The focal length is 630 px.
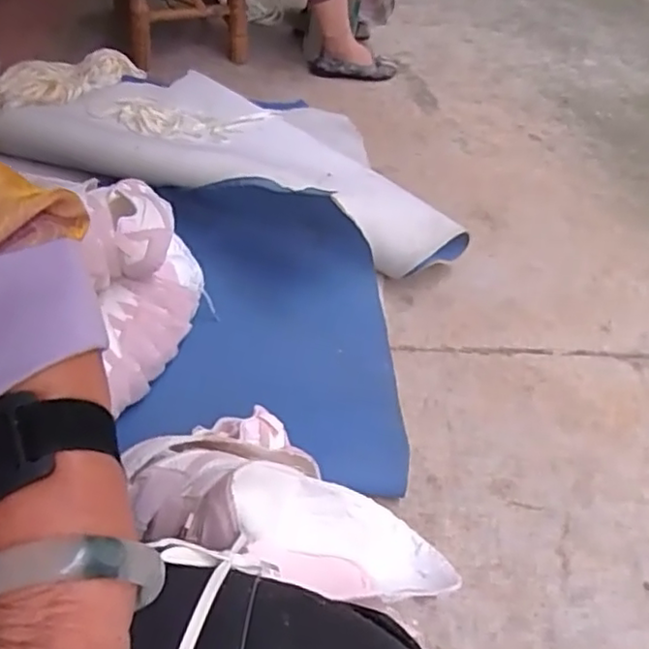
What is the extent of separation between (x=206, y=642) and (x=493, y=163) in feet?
4.186

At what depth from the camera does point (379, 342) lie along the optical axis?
1011 mm

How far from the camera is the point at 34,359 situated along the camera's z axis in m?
0.244

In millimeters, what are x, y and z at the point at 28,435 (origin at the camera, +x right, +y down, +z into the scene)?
(-107, 39, 231)

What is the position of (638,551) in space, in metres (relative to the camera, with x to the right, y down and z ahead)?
(0.400, 0.283, 0.854)

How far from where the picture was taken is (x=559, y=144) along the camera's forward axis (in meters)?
1.464

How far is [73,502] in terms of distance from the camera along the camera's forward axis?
0.729 feet

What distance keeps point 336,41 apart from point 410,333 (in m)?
0.823

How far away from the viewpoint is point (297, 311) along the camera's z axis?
101.9cm

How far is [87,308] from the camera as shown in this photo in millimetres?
268

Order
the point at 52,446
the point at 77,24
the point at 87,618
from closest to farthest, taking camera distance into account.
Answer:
the point at 87,618 → the point at 52,446 → the point at 77,24

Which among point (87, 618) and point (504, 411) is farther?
point (504, 411)

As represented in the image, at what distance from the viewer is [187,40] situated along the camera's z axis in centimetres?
157.5

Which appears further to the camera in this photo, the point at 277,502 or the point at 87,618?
the point at 277,502

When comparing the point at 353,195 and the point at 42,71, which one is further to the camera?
the point at 42,71

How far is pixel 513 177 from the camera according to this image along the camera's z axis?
136.3 centimetres

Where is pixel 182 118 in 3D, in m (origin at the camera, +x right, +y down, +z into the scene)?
(-0.292, -0.424, 1.234)

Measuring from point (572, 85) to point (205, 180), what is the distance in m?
1.080

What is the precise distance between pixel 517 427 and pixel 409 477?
0.191 meters

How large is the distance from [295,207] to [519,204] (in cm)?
54.1

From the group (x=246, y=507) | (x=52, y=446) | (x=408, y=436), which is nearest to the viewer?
(x=52, y=446)

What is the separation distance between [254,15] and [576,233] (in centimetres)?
109.2

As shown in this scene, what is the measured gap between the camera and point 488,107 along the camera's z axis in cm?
153.1
